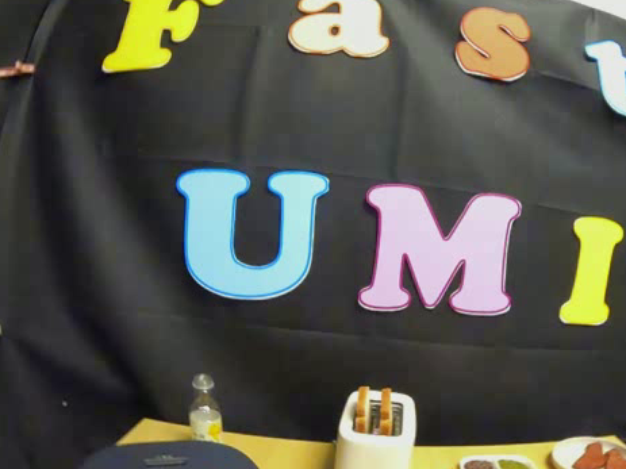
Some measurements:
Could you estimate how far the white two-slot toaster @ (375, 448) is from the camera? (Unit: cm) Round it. Approx. 58 cm.
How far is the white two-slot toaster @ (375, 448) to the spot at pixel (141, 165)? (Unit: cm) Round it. Approx. 83 cm.
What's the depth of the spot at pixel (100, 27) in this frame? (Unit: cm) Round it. Approx. 97 cm.
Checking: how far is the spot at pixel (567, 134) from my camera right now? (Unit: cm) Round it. Approx. 84 cm.
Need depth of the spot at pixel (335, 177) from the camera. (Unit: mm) Approx. 922 mm.
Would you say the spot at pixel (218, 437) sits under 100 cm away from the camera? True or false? True.
